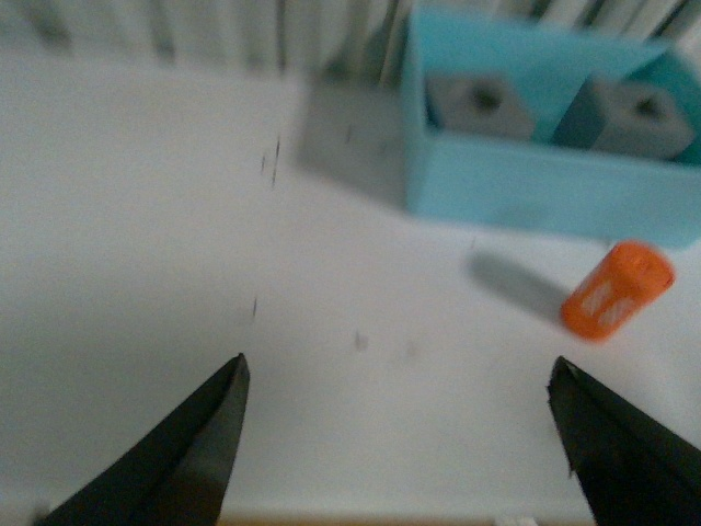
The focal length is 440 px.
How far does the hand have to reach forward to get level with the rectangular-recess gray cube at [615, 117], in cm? 35.8 cm.
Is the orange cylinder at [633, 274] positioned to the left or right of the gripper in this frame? Right.
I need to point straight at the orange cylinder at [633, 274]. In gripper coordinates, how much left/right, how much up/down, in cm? Right: 19.2 cm; down: 8.7 cm.
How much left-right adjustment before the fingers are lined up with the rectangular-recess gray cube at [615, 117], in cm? Right: 24.8 cm.
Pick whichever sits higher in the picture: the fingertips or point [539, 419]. The fingertips.
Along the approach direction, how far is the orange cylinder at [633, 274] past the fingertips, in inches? 7.3 in.
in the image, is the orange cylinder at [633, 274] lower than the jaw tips No.
